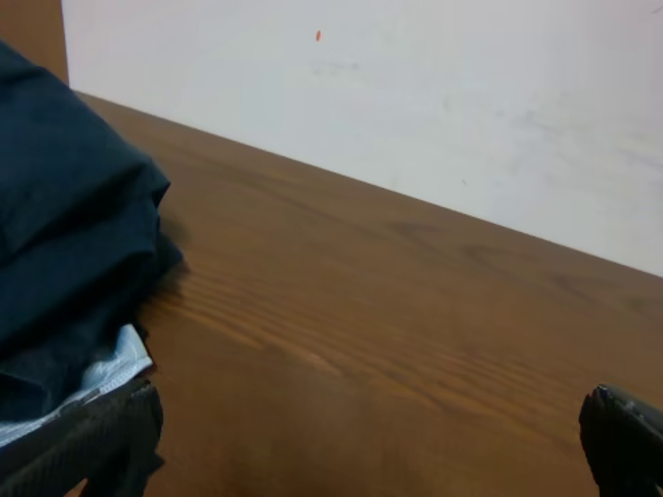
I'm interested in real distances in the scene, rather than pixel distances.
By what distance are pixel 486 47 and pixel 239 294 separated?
1.305 ft

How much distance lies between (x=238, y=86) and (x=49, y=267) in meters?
0.429

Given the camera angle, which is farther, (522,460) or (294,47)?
(294,47)

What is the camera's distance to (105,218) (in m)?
0.292

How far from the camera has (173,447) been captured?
10.26 inches

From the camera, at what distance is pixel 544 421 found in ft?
1.056

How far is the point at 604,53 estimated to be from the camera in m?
0.478

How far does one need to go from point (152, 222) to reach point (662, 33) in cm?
54.7

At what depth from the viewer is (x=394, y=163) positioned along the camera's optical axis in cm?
60.7

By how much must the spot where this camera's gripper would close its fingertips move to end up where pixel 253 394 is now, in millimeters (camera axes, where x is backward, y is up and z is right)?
(-206, -62, -59)

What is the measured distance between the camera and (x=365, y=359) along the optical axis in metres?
0.345

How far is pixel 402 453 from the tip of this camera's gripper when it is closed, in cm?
21.3

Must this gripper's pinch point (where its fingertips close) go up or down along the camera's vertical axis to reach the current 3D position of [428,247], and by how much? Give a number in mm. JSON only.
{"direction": "up", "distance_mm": 35}

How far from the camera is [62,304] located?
0.249m

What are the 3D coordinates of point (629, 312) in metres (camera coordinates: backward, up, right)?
(-0.477, -0.073, 0.339)

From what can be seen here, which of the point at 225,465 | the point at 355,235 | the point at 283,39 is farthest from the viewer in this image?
the point at 283,39

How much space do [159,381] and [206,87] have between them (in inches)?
17.87

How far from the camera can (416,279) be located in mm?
451

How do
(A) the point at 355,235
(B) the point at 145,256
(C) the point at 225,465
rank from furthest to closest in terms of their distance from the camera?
(A) the point at 355,235
(B) the point at 145,256
(C) the point at 225,465

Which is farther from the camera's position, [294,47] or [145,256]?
[294,47]

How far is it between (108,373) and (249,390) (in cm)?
8.3

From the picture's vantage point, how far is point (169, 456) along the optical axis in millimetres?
257

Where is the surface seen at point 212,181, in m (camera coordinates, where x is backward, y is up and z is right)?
(-0.538, 0.078, -0.137)

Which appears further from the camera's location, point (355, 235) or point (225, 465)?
point (355, 235)

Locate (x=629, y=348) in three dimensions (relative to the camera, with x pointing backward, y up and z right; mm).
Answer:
(-418, -100, 298)

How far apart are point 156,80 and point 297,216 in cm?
31.1

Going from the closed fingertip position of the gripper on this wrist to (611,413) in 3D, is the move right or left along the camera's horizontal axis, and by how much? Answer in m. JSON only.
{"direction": "right", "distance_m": 0.045}
